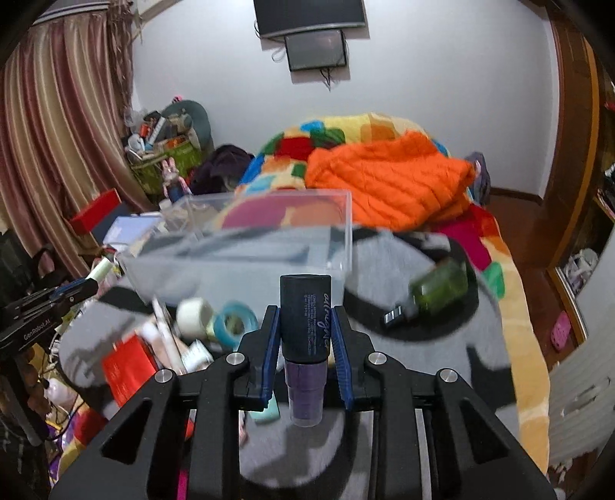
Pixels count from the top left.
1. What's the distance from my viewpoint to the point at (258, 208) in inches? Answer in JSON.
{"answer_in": 13.0}
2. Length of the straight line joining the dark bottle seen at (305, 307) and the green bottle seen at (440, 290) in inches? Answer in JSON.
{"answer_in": 6.0}
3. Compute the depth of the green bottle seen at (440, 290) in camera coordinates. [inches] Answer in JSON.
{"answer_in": 7.6}
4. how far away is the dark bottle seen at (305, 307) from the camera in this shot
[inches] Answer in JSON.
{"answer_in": 4.3}
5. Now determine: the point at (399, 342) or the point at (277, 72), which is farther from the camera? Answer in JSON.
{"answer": "point at (277, 72)"}
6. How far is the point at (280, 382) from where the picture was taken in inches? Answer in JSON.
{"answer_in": 6.9}
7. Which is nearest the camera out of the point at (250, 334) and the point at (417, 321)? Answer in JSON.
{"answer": "point at (250, 334)"}
